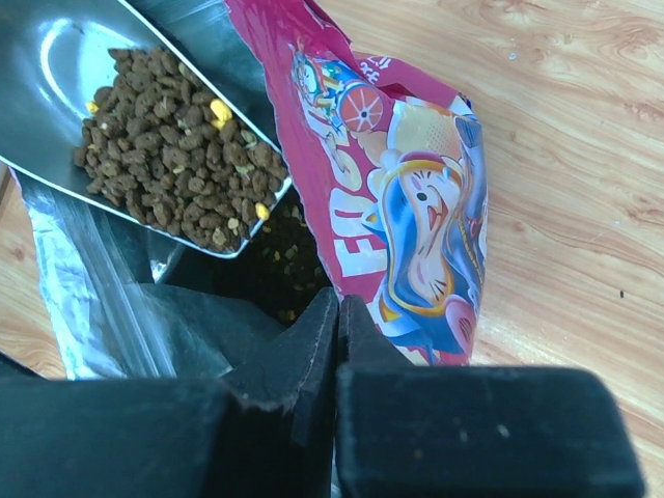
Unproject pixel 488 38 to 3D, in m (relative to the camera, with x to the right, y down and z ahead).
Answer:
(0.145, -0.195, 0.401)

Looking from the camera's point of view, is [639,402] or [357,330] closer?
[357,330]

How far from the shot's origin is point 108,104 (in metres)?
0.19

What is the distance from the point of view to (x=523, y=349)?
398 millimetres

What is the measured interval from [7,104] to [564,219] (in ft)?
1.30

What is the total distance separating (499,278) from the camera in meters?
0.40

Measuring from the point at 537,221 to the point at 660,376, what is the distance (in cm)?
17.1

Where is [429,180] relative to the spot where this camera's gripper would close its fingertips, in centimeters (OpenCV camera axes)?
(3.9, -4.7, 4.3)

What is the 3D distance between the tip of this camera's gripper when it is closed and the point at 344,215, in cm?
2.9

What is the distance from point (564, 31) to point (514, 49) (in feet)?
0.15

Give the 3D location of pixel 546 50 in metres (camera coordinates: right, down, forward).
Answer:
(0.194, -0.180, 0.388)

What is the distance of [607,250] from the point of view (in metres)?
0.38

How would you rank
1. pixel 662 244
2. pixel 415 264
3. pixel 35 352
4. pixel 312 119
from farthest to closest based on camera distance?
pixel 35 352 → pixel 662 244 → pixel 415 264 → pixel 312 119

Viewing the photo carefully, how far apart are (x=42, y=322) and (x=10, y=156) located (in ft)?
1.37

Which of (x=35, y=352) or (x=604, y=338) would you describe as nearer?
(x=604, y=338)

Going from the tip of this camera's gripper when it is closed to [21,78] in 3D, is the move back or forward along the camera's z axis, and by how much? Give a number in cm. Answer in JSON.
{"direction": "forward", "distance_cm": 3.6}

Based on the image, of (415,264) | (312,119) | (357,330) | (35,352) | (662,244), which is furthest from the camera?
(35,352)

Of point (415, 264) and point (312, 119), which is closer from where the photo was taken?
point (312, 119)

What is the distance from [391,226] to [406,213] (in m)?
0.01

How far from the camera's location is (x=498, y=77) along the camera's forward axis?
39.9cm

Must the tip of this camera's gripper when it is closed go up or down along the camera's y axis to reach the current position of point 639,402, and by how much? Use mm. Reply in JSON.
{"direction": "down", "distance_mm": 118}

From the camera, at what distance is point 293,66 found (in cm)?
15.4

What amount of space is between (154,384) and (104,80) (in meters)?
0.20

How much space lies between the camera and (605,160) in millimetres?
378

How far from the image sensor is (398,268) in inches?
6.63

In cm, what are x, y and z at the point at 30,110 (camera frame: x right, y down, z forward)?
(-12.3, -5.7, 18.8)

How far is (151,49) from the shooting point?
0.613ft
